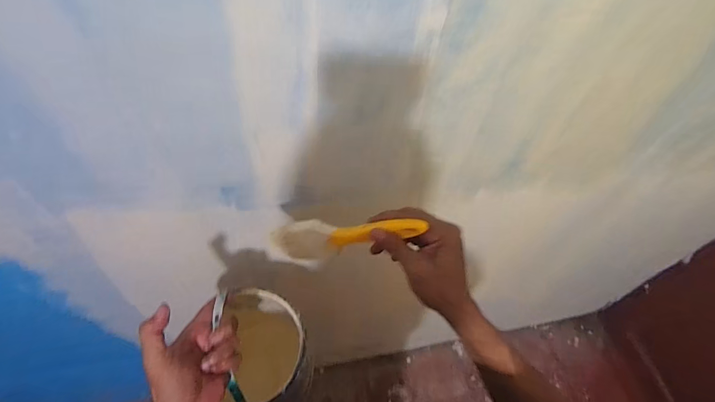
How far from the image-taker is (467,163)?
2.072ft

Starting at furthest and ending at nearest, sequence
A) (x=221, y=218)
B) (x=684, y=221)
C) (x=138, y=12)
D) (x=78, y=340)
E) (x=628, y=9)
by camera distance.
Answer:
1. (x=78, y=340)
2. (x=684, y=221)
3. (x=221, y=218)
4. (x=628, y=9)
5. (x=138, y=12)

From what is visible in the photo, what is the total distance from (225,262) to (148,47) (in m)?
0.42

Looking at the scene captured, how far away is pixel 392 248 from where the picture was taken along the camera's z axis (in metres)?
0.40

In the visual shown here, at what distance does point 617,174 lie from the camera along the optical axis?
801 mm

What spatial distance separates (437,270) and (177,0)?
358 millimetres

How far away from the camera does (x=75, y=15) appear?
345 mm

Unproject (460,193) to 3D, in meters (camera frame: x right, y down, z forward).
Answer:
(0.184, -0.013, 0.690)

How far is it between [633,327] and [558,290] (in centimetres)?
37.1

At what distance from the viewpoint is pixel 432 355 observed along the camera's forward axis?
144.7 cm

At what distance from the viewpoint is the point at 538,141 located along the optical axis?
0.62 metres

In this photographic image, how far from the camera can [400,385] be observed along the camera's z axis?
137.6 centimetres

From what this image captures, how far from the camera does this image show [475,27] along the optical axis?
1.441 ft

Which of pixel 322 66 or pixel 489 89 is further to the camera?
pixel 489 89

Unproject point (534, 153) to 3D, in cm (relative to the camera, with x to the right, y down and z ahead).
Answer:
(29.4, -7.9, 64.6)

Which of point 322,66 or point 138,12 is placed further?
point 322,66

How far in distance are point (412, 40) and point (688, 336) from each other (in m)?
1.54

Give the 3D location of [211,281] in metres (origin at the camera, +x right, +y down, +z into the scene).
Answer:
(-0.284, 0.156, 0.735)

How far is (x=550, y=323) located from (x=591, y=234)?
572mm

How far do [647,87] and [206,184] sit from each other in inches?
25.82

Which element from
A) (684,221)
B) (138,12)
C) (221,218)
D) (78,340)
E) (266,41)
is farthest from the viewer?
(78,340)

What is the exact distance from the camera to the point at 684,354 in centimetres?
133.3

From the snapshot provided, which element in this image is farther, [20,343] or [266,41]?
[20,343]
